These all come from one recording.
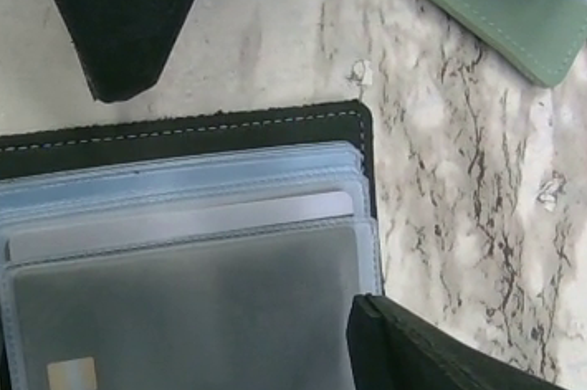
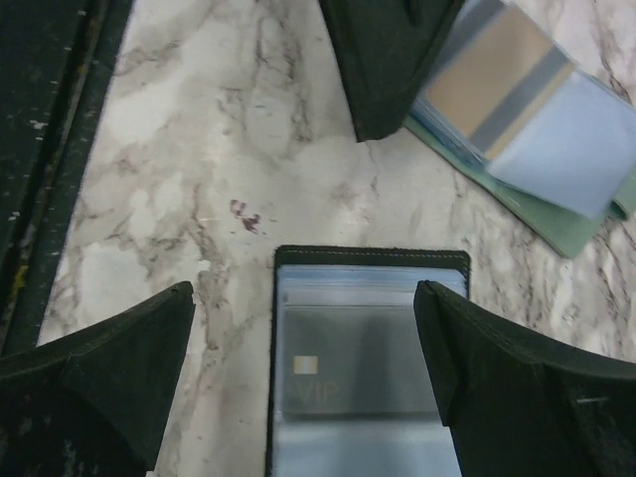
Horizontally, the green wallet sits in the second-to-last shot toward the right.
